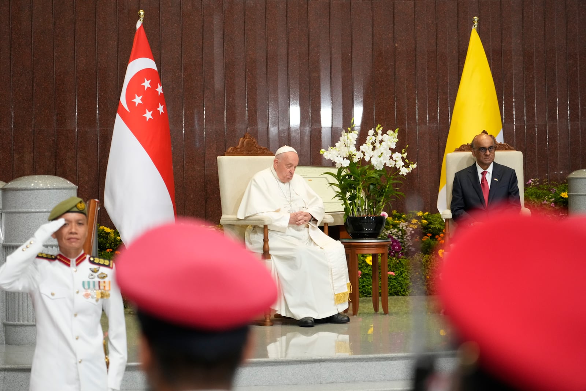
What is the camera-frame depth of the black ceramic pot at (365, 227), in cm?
1155.5
